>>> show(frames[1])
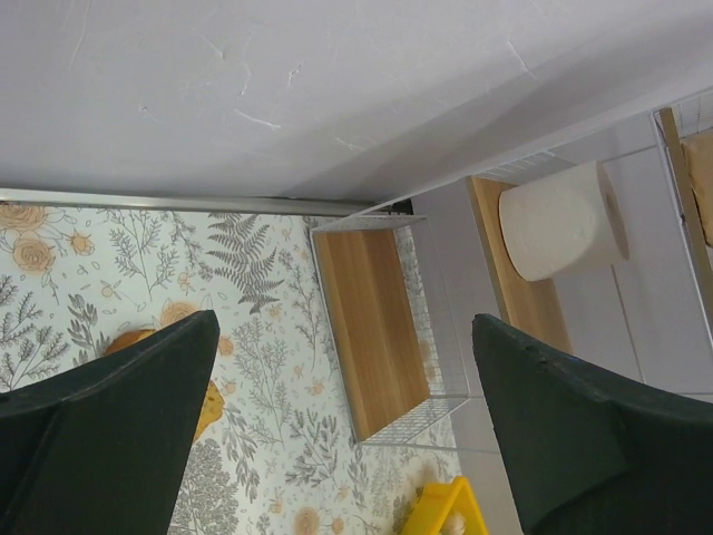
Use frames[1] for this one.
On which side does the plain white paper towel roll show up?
right

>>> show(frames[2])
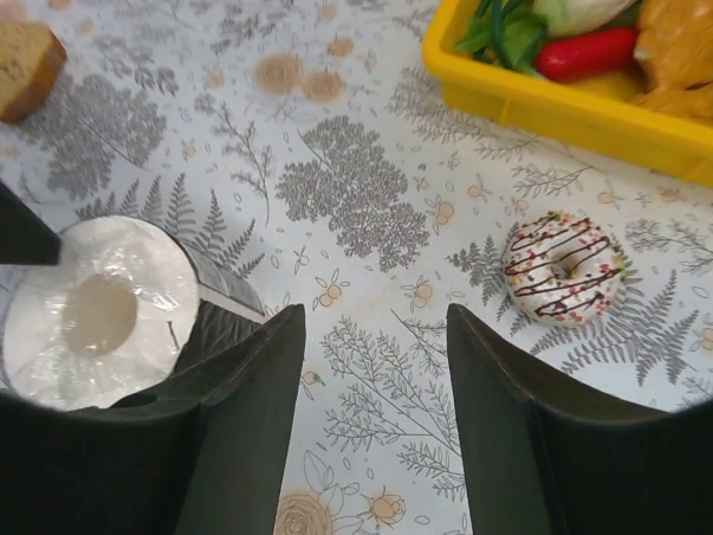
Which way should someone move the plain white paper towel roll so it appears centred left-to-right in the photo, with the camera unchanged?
right

